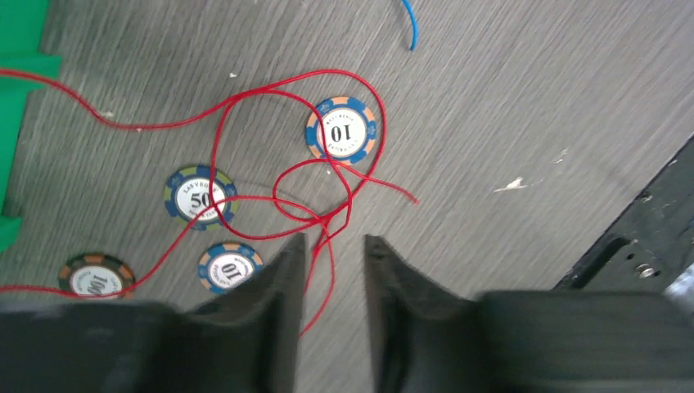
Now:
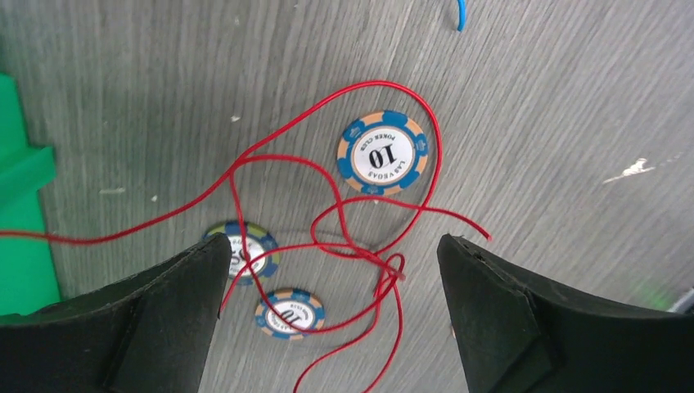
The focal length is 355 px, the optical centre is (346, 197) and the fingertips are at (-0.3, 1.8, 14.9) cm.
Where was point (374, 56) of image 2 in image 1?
[349, 54]
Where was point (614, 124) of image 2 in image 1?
[503, 146]
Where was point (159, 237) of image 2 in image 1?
[130, 167]
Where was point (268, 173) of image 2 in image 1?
[247, 128]
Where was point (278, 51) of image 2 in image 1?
[281, 32]
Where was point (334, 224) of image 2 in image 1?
[291, 186]
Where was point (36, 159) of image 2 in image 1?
[43, 62]
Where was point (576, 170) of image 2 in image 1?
[476, 177]
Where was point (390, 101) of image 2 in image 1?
[355, 90]
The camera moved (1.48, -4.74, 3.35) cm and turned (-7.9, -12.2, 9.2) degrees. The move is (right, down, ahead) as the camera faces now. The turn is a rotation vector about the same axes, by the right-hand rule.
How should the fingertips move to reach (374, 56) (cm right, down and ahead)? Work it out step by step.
In image 1: (349, 54)
Lens distortion: small
Without the rotation = (349, 54) rotated by (7.9, 12.2, -9.2) degrees = (399, -15)
Parallax in y = -15 - 56 = -71 px
Pixels from centre = -15 - 197 = -212 px
Depth = (focal length · move down - pixels from centre · move ahead) / parallax = (355 · (-4.74) - (-212) · 3.35) / (-71) = (-1682.7 - (-710.2)) / (-71) = -972.5 / (-71) = 13.7 cm
Right of the camera = (x - centre x) · depth / focal length = (374 - 346) · 13.7 / 355 = 1.1 cm
Down from the camera = (y - centre y) · depth / focal length = (56 - 197) · 13.7 / 355 = -5.4 cm
From the fingertips = (right, down, depth) - fingertips = (1.1, -5.4, 13.7) - (-0.3, 1.8, 14.9) = (1.4, -7.2, -1.2) cm
If I closed now, would that point be between the fingertips? no
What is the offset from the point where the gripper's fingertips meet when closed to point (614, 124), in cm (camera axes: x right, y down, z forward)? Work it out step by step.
In image 1: (503, 146)
Lens distortion: small
Without the rotation = (503, 146) rotated by (7.9, 12.2, -9.2) degrees = (596, 49)
Parallax in y = 49 - 124 = -75 px
Pixels from centre = 49 - 197 = -148 px
Depth = (focal length · move down - pixels from centre · move ahead) / parallax = (355 · (-4.74) - (-148) · 3.35) / (-75) = (-1682.7 - (-495.8)) / (-75) = -1186.9 / (-75) = 15.8 cm
Right of the camera ≈ 12.1 cm
Down from the camera ≈ -3.3 cm
From the fingertips = (right, down, depth) - fingertips = (12.1, -3.3, 15.8) - (-0.3, 1.8, 14.9) = (12.4, -5.1, 0.9) cm
If I closed now, would that point be between the fingertips? no
